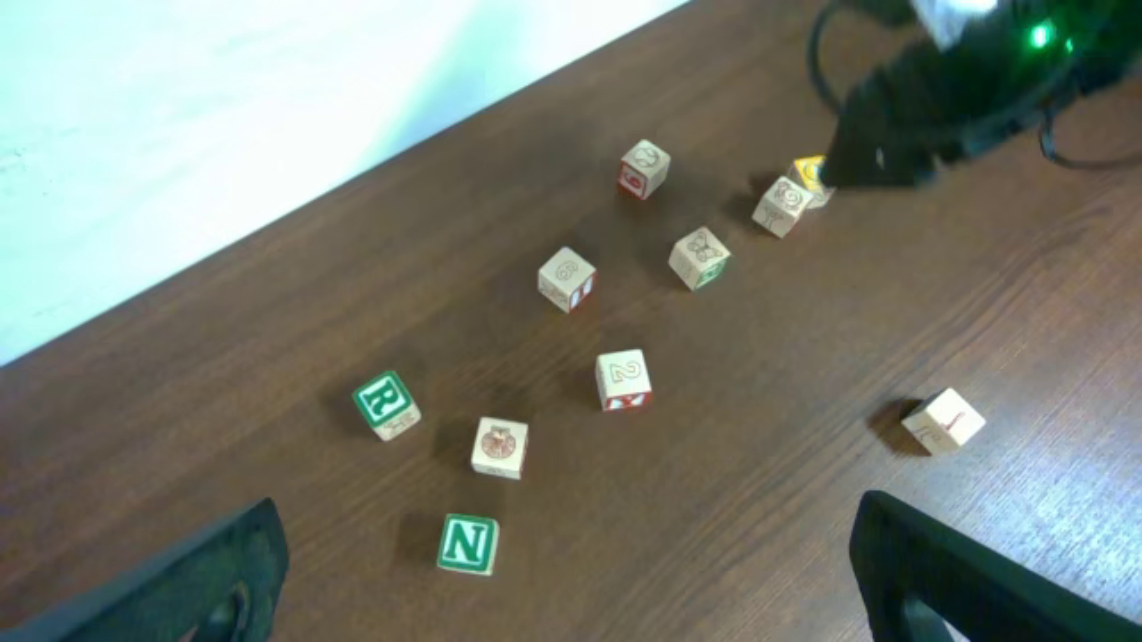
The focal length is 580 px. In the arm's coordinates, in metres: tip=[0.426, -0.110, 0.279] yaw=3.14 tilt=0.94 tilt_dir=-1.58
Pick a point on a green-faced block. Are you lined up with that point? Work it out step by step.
Green-faced block: pixel (470, 537)
Spot straight below the gripper: (560, 599)
Offset right in the image: about -0.053 m
Offset up in the image: about 0.031 m
Image right, in the arm's axes = (cos(yaw), sin(yaw)) = (cos(3.14), sin(3.14)) = (-1.000, 0.002)
Image up, in the arm's axes = (-sin(yaw), cos(yaw)) = (-0.002, -1.000)
Move = offset right * image right + offset up * image up = -0.053 * (-1.000, 0.002) + 0.031 * (-0.002, -1.000) = (0.053, -0.031) m
Target = tip + move = (0.426, -0.110) + (0.053, -0.031) = (0.479, -0.141) m
Distance to move = sqrt(0.053^2 + (-0.031)^2) = 0.061 m
Lined up (within 0.02 m)? 0.061 >= 0.02, so no
